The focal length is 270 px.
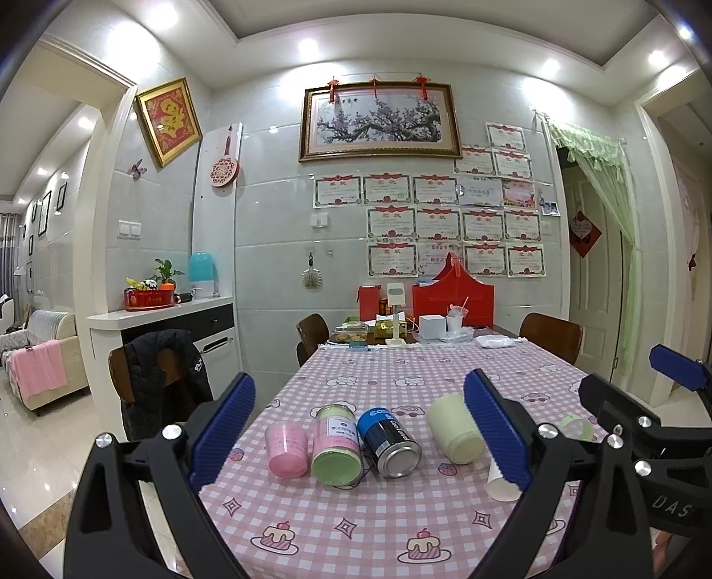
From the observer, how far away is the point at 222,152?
1.501 metres

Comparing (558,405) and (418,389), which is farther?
(418,389)

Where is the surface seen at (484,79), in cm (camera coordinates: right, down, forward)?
(89.0, -153.9, 131.4)

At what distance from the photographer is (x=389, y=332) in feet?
3.660

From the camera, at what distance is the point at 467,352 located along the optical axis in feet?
2.895

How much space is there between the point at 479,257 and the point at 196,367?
1523 mm

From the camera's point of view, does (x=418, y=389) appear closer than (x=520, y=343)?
Yes

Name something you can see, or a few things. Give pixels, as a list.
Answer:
- white cup [501, 483]

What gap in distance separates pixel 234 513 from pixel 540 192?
77.47 inches

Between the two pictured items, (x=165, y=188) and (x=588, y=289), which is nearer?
(x=165, y=188)

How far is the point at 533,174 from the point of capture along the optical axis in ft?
4.456

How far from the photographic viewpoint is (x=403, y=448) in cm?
31.2

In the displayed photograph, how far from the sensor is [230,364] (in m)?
1.514

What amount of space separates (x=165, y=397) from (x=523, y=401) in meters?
1.201

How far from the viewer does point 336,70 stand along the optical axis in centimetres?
141.0

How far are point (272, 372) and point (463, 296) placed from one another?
3.963 feet

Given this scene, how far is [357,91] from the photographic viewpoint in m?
1.401

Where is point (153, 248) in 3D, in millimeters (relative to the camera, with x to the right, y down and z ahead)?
(-1153, -281, 1213)
